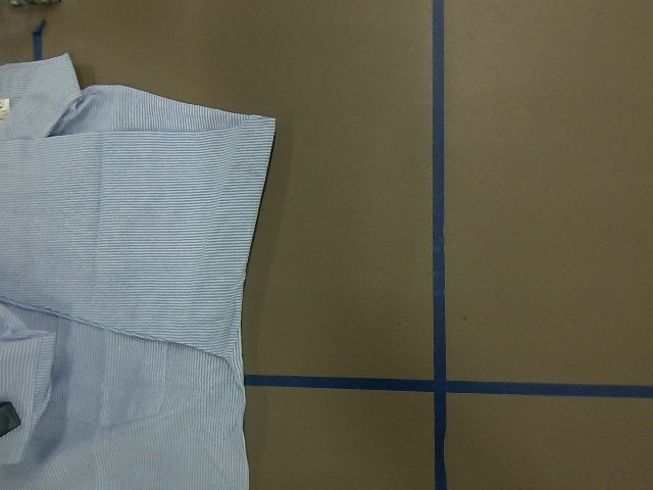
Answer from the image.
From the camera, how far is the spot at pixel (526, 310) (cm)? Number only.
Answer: 39.4
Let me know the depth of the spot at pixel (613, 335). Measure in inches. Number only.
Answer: 15.1
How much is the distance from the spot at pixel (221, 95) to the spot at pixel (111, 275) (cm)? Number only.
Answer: 19.9
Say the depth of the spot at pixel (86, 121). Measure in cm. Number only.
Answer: 46.7
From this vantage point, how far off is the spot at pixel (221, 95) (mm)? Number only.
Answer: 450
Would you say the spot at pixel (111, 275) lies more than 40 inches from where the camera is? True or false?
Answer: False.
